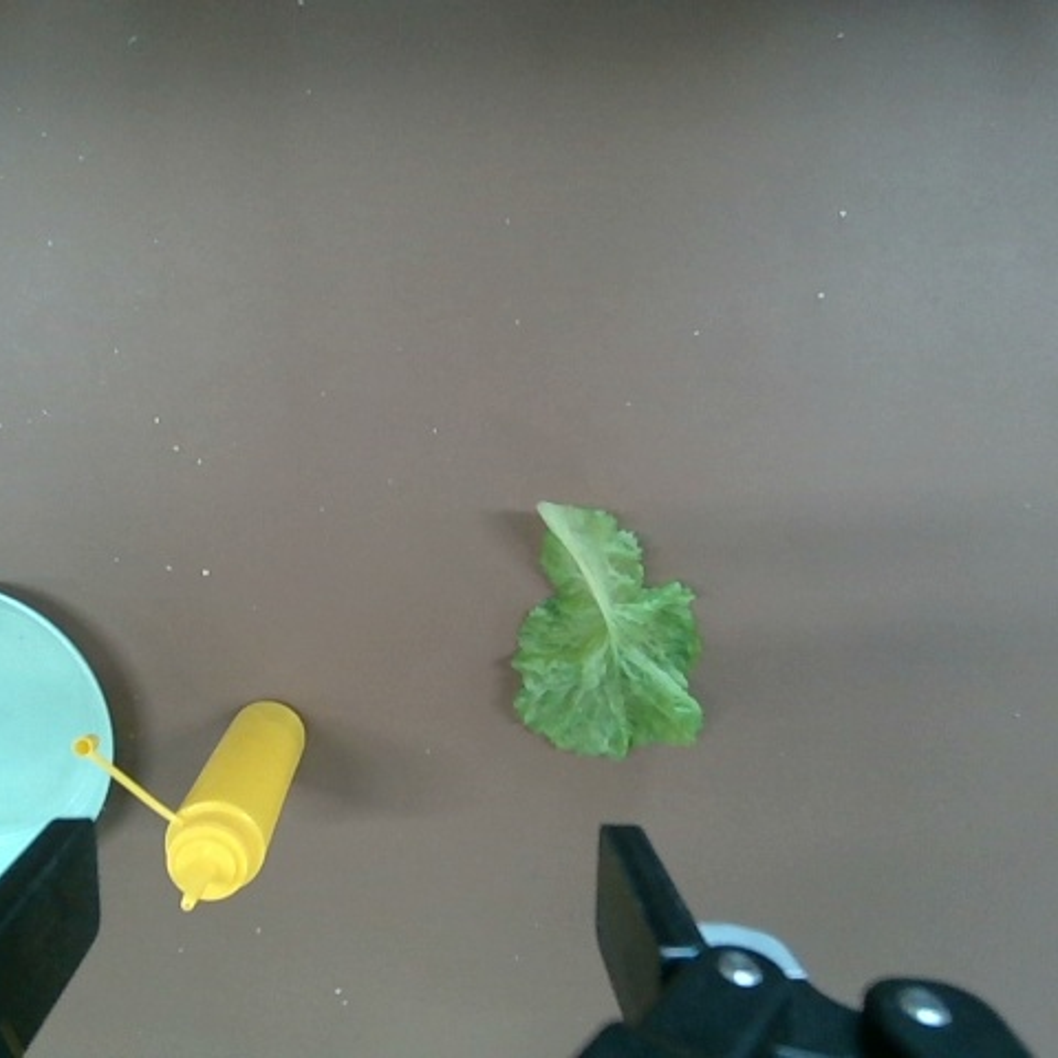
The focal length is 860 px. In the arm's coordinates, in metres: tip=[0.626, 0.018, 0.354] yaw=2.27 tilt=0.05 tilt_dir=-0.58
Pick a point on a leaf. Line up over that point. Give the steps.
Leaf: at (609, 649)
Spot straight below the gripper: (414, 555)
Offset right in the picture ≈ 0.115 m
Offset up in the picture ≈ -0.053 m
Picture right, in the arm's axes = (cos(yaw), sin(yaw)) = (cos(2.27), sin(2.27)) = (-0.644, 0.765)
Picture up, in the arm's axes = (-sin(yaw), cos(yaw)) = (-0.765, -0.644)
Move = offset right * picture right + offset up * picture up = 0.115 * (-0.644, 0.765) + (-0.053) * (-0.765, -0.644) = (-0.034, 0.122) m
Target = tip + move = (0.626, 0.018) + (-0.034, 0.122) = (0.592, 0.140) m
Distance to move = sqrt((-0.034)^2 + 0.122^2) = 0.127 m
Lined up before moving (within 0.02 m)? 0.127 >= 0.02, so no
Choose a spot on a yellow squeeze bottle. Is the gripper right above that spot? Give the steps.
Yellow squeeze bottle: at (221, 827)
Spot straight below the gripper: (414, 555)
Offset right in the picture ≈ -0.085 m
Offset up in the picture ≈ -0.102 m
Picture right, in the arm's axes = (cos(yaw), sin(yaw)) = (cos(2.27), sin(2.27)) = (-0.644, 0.765)
Picture up, in the arm's axes = (-sin(yaw), cos(yaw)) = (-0.765, -0.644)
Move = offset right * picture right + offset up * picture up = -0.085 * (-0.644, 0.765) + (-0.102) * (-0.765, -0.644) = (0.133, 0.001) m
Target = tip + move = (0.626, 0.018) + (0.133, 0.001) = (0.759, 0.019) m
Distance to move = sqrt(0.133^2 + 0.001^2) = 0.133 m
Lined up (within 0.02 m)? 0.133 >= 0.02, so no
